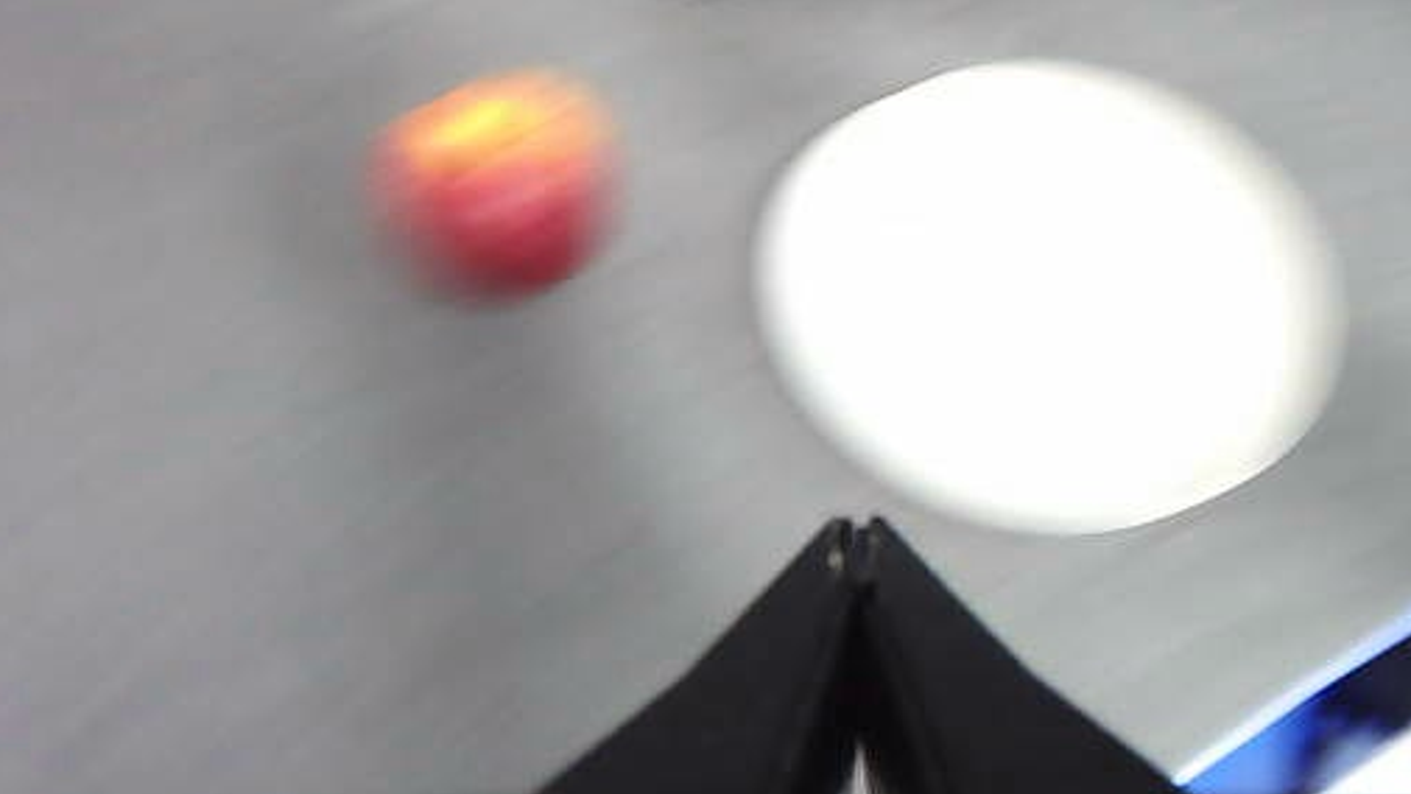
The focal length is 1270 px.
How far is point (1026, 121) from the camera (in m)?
0.537
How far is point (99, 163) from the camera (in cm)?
48.5
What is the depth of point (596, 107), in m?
0.526
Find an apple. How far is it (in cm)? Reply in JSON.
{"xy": [495, 177], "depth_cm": 42.7}
